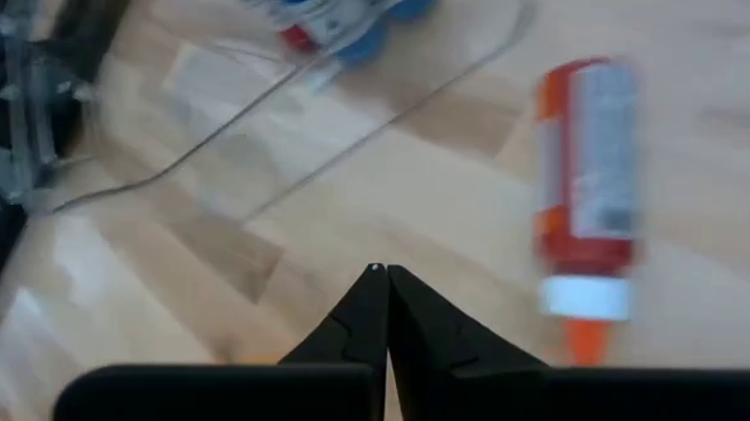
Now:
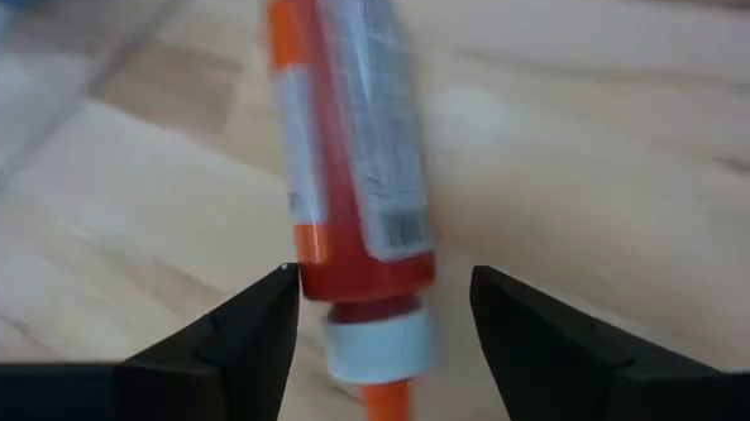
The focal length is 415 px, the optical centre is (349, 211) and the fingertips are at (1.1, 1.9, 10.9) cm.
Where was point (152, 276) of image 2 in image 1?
[415, 245]
